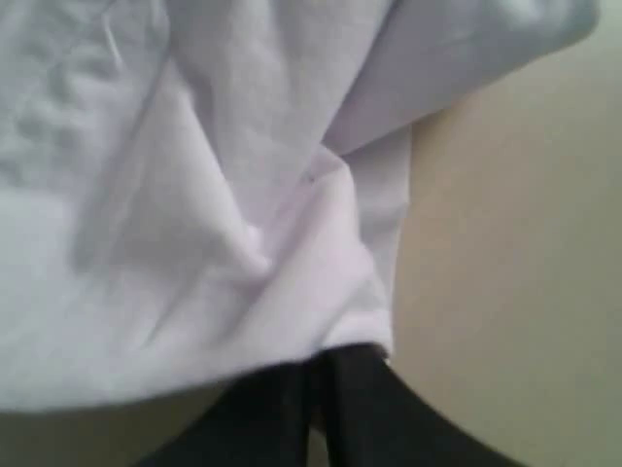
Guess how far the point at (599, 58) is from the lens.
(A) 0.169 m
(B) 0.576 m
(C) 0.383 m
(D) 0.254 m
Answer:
A
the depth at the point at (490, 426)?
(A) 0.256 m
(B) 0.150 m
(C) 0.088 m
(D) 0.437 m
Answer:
B
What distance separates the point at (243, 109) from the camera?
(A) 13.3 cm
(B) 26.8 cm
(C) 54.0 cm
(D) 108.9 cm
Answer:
A
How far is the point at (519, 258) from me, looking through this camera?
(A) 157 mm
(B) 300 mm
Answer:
A
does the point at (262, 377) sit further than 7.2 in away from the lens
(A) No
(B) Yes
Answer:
A
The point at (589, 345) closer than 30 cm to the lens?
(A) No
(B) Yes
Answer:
B
